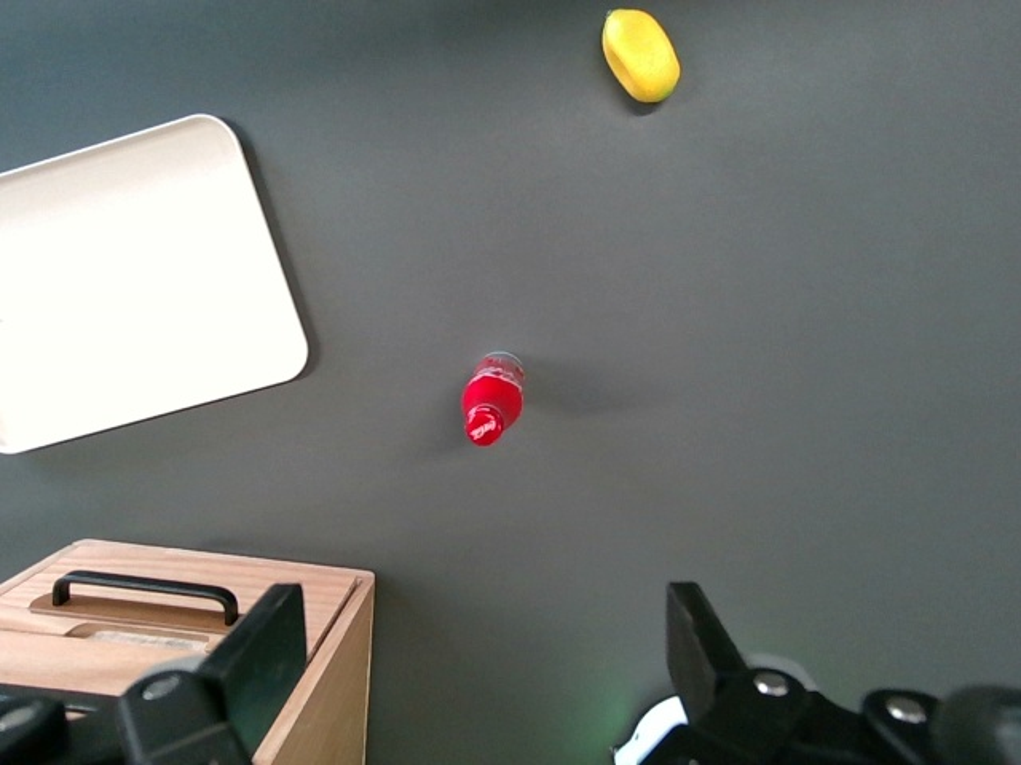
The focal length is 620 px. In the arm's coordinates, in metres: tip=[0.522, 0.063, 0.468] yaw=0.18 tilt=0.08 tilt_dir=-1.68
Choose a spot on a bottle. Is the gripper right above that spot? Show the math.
Bottle: at (495, 391)
Where the gripper would land: (519, 342)
Error right in the picture ≈ -0.018 m
Error up in the picture ≈ -0.024 m
Picture right, in the arm's axes = (cos(yaw), sin(yaw)) = (cos(0.18), sin(0.18)) = (0.984, 0.179)
Picture up, in the arm's axes = (-sin(yaw), cos(yaw)) = (-0.179, 0.984)
Move = error right · picture right + error up · picture up = -0.018 · (0.984, 0.179) + (-0.024) · (-0.179, 0.984) = (-0.013, -0.027) m
Goal = tip + move = (0.522, 0.063) + (-0.013, -0.027) = (0.509, 0.036) m
Distance to move = √((-0.013)² + (-0.027)²) = 0.030 m
Lined up (within 0.02 m)? 0.030 ≥ 0.02, so no
